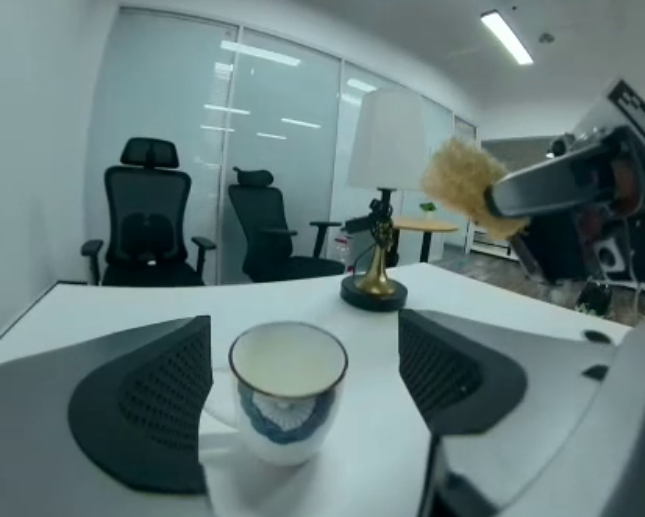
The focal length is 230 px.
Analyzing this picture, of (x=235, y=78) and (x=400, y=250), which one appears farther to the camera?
(x=400, y=250)

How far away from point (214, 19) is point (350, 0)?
64.69 inches

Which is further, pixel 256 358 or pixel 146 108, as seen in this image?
pixel 146 108

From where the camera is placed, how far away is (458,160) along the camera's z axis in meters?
0.148

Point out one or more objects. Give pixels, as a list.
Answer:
- cup (286,381)

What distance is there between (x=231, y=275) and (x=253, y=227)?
30.06 inches

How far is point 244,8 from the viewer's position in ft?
4.197

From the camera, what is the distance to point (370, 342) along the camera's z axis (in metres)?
0.342

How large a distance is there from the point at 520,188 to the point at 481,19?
2990mm

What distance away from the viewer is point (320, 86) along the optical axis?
1.902 metres

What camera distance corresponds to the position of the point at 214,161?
168.8cm

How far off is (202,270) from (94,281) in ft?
1.944

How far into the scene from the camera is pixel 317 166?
215.3 cm

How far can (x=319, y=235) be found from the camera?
174.7 centimetres

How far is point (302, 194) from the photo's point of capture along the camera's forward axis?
2.163 meters

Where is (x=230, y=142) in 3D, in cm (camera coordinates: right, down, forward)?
(-76.5, -93.5, 169.1)

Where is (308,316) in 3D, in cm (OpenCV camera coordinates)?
(-2.2, 9.6, 39.4)
